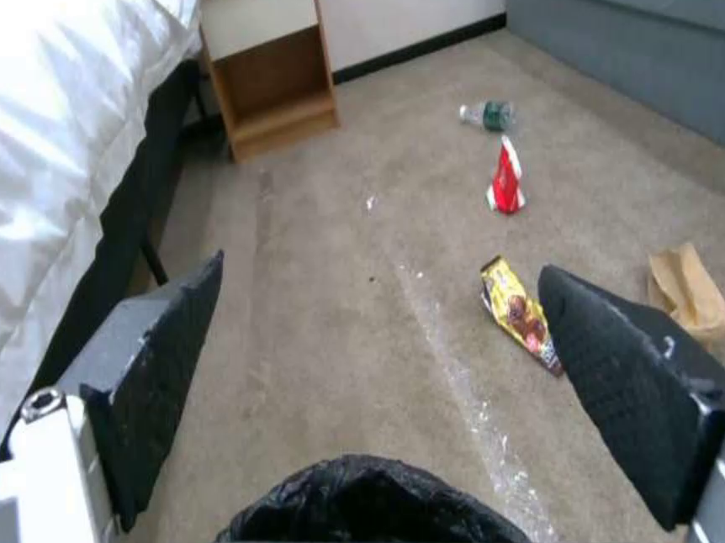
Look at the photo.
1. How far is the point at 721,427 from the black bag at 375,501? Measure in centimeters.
25.5
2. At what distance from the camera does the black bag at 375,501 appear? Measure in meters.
0.303
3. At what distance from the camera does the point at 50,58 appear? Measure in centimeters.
51.4
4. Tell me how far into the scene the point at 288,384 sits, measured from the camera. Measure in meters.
0.779
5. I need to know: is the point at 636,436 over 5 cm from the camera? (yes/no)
Yes
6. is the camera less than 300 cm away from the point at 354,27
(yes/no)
Yes
